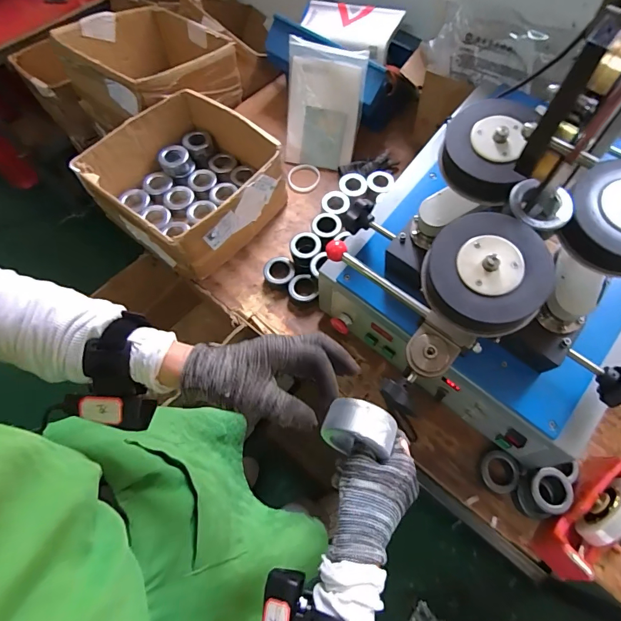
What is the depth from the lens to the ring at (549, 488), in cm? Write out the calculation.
Edge pixels: (552, 467), (552, 515)
Physical size parallel to the image plane ≈ 8.2 cm
Apparent size = 515 − 467 = 48 px
Focal length ≈ 390 px
Distance = focal length × physical size / apparent size = 390 × 8.2 / 48 = 66.6 cm
